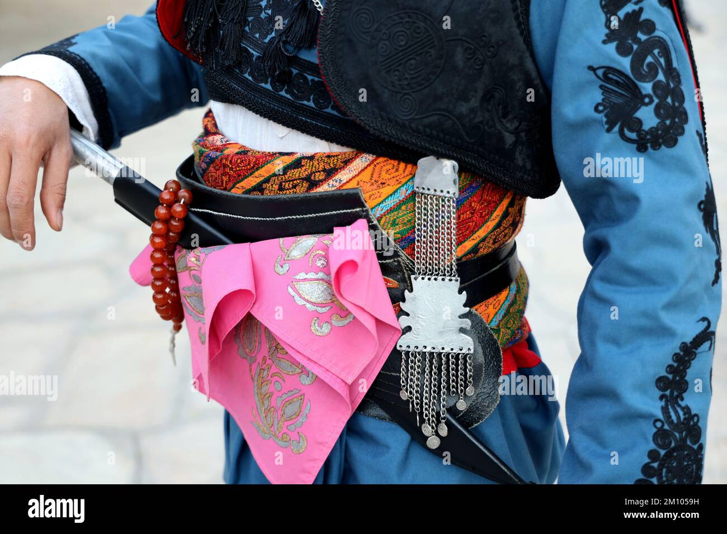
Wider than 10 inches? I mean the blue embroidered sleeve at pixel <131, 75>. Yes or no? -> No
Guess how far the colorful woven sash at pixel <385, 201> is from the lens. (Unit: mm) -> 1039 millimeters
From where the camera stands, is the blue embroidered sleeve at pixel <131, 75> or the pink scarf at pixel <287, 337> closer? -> The pink scarf
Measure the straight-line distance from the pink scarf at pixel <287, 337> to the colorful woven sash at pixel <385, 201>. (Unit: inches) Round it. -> 6 inches
